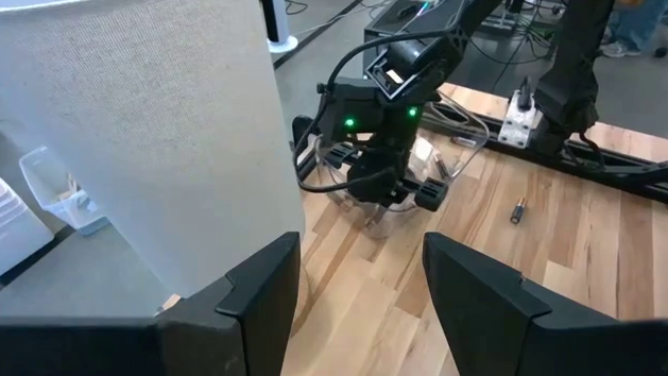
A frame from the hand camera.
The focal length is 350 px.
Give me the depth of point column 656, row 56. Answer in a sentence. It's about 238.2 cm away.
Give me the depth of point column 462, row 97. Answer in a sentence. It's about 77.2 cm away.
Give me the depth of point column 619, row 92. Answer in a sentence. It's about 214.1 cm away.
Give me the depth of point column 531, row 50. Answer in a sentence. It's about 232.4 cm away.
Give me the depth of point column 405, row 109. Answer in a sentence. It's about 42.5 cm away.
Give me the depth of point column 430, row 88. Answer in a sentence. It's about 40.4 cm away.
